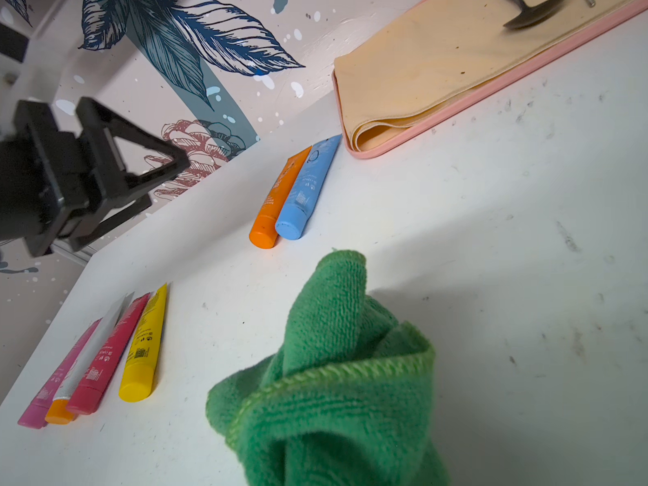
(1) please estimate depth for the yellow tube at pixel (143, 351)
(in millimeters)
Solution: 259
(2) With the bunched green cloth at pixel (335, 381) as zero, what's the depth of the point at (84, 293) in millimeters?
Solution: 460
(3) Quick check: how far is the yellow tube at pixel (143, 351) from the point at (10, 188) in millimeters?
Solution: 174
